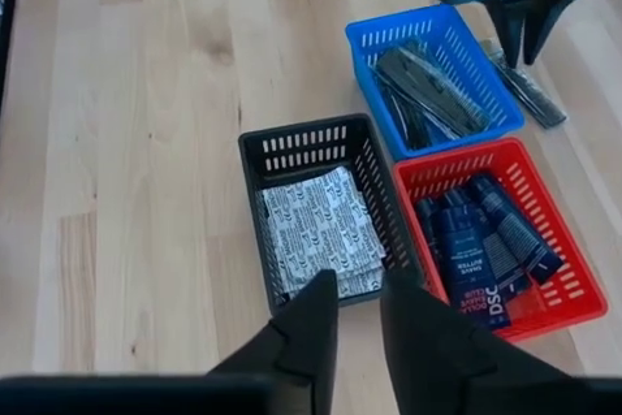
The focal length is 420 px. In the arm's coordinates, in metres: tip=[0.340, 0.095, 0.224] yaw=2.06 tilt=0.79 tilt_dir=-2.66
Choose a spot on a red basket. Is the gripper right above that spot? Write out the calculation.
Red basket: at (561, 303)
Where the gripper would land: (336, 371)
Offset right in the picture ≈ 0.175 m
Offset up in the picture ≈ 0.048 m
Picture right, in the arm's axes = (cos(yaw), sin(yaw)) = (cos(2.06), sin(2.06)) = (-0.470, 0.883)
Picture up, in the arm's axes = (-sin(yaw), cos(yaw)) = (-0.883, -0.470)
Move = offset right * picture right + offset up * picture up = 0.175 * (-0.470, 0.883) + 0.048 * (-0.883, -0.470) = (-0.125, 0.132) m
New position = tip + move = (0.340, 0.095) + (-0.125, 0.132) = (0.215, 0.227) m
Length of the move = sqrt((-0.125)^2 + 0.132^2) = 0.182 m
Lined up (within 0.02 m)? 0.182 >= 0.02, so no
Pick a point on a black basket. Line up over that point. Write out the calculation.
Black basket: at (294, 152)
Where the gripper would land: (336, 371)
Offset right in the picture ≈ -0.035 m
Offset up in the picture ≈ 0.179 m
Picture right, in the arm's axes = (cos(yaw), sin(yaw)) = (cos(2.06), sin(2.06)) = (-0.470, 0.883)
Picture up, in the arm's axes = (-sin(yaw), cos(yaw)) = (-0.883, -0.470)
Move = offset right * picture right + offset up * picture up = -0.035 * (-0.470, 0.883) + 0.179 * (-0.883, -0.470) = (-0.142, -0.115) m
New position = tip + move = (0.340, 0.095) + (-0.142, -0.115) = (0.198, -0.020) m
Length of the move = sqrt((-0.142)^2 + (-0.115)^2) = 0.183 m
Lined up to begin with (within 0.02 m)? 0.183 >= 0.02, so no
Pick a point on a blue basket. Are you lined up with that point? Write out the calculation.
Blue basket: at (431, 24)
Where the gripper would land: (336, 371)
Offset right in the picture ≈ 0.097 m
Offset up in the picture ≈ 0.323 m
Picture right, in the arm's axes = (cos(yaw), sin(yaw)) = (cos(2.06), sin(2.06)) = (-0.470, 0.883)
Picture up, in the arm's axes = (-sin(yaw), cos(yaw)) = (-0.883, -0.470)
Move = offset right * picture right + offset up * picture up = 0.097 * (-0.470, 0.883) + 0.323 * (-0.883, -0.470) = (-0.331, -0.066) m
New position = tip + move = (0.340, 0.095) + (-0.331, -0.066) = (0.009, 0.029) m
Length of the move = sqrt((-0.331)^2 + (-0.066)^2) = 0.338 m
Lined up (within 0.02 m)? 0.338 >= 0.02, so no
